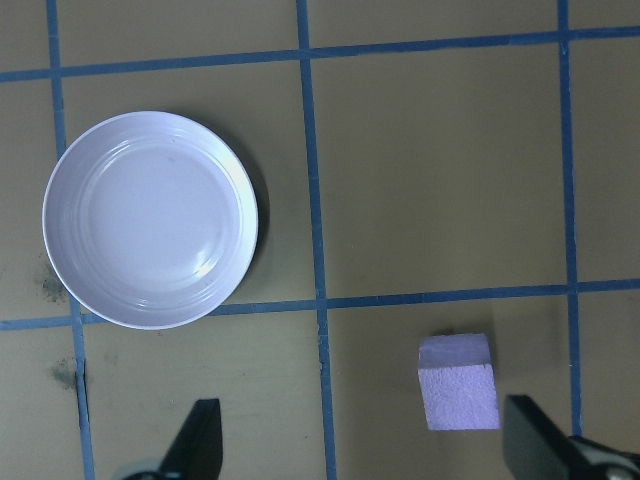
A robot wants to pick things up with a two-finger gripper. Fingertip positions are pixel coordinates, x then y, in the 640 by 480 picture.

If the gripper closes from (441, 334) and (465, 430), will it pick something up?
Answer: Yes

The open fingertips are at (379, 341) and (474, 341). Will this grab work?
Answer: No

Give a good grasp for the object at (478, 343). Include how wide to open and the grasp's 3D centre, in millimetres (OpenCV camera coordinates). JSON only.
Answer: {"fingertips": [[402, 383], [496, 376]], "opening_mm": 83, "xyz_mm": [110, 127, 409]}

